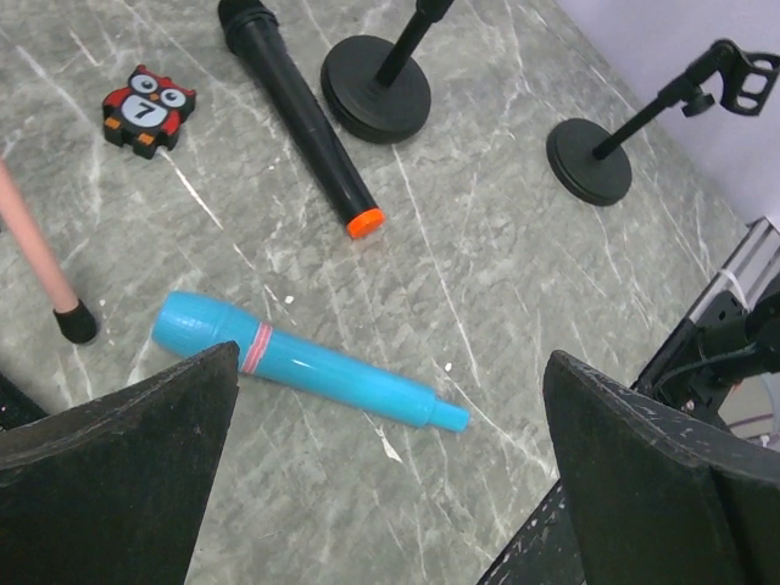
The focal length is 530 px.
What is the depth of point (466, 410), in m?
0.437
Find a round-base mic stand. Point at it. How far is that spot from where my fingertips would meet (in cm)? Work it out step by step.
Where the fingertips would meet: pixel (388, 357), depth ≈ 14.9 cm
Round-base mic stand: pixel (374, 79), depth ≈ 50.0 cm
Forward = object depth - fingertip depth = 50.0 - 14.9 = 35.1 cm
Right of the fingertips ≈ -2.8 cm
Down from the fingertips ≈ -22.3 cm
Distance = √(forward² + right² + down²) = √(35.1² + (-2.8)² + (-22.3)²) = 41.7 cm
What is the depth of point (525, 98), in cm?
62.8
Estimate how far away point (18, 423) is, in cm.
28.9
